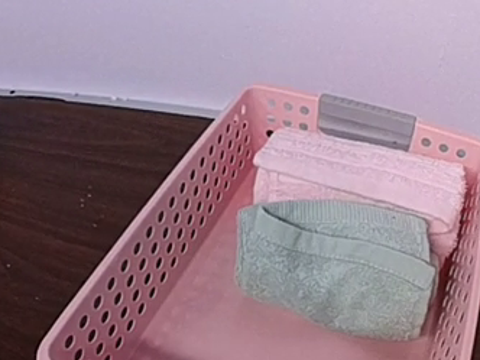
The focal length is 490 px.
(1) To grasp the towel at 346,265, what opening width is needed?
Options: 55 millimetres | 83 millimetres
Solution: 83 millimetres
